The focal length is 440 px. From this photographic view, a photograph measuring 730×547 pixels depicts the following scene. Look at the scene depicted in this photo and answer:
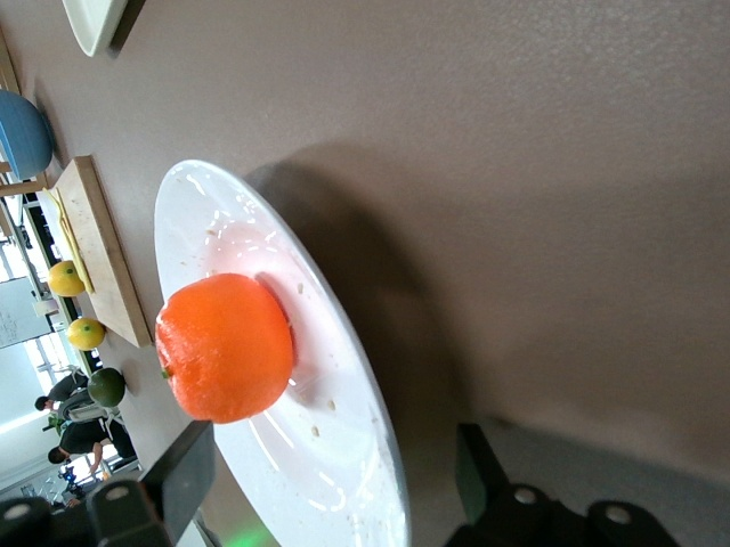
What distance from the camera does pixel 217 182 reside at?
0.19m

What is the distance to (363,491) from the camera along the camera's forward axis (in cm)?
20.0

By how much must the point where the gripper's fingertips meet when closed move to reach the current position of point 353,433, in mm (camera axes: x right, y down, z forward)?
(4, 14, 42)

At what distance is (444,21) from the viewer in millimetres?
112

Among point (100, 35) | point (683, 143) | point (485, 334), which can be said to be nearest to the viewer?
point (683, 143)

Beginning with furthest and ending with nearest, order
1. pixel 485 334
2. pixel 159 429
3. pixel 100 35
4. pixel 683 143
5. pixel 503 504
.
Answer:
1. pixel 159 429
2. pixel 100 35
3. pixel 485 334
4. pixel 503 504
5. pixel 683 143

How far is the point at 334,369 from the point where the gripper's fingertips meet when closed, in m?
0.04

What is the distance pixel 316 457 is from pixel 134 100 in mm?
279

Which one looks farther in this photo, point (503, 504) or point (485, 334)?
point (485, 334)

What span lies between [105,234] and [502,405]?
0.52 m

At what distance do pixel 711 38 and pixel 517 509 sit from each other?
3.99 inches

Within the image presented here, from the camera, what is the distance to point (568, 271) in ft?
0.35

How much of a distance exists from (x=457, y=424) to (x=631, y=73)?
0.11 m

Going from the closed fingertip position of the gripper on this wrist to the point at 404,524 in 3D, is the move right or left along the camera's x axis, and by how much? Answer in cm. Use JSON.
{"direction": "right", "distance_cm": 2.3}

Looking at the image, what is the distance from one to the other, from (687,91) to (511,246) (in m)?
0.05

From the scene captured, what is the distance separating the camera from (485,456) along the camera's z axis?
4.92 inches

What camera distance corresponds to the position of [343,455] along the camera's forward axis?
0.22 metres

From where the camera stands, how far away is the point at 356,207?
0.535ft

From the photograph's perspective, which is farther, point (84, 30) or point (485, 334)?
point (84, 30)

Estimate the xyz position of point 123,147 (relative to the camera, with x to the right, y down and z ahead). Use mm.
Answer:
(-209, -110, 376)

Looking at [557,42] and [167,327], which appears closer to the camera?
[557,42]

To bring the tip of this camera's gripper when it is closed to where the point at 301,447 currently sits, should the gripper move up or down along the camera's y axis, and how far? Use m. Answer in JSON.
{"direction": "down", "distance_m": 0.039}

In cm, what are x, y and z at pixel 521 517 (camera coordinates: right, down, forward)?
(3.4, 5.4, 9.8)

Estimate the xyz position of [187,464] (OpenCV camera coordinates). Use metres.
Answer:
(-0.053, 0.055, 0.128)

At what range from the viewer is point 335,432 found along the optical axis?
0.22 meters

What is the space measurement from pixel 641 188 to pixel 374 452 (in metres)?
0.15

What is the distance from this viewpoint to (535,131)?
0.338 feet
